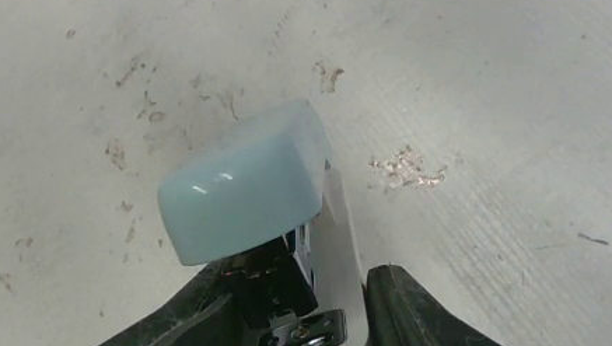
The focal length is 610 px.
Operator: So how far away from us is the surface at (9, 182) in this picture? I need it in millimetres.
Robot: ~383 mm
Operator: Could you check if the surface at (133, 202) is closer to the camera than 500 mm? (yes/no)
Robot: Yes
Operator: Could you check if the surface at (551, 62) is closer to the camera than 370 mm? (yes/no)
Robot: Yes
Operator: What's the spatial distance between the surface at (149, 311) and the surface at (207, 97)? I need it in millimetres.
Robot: ~124 mm
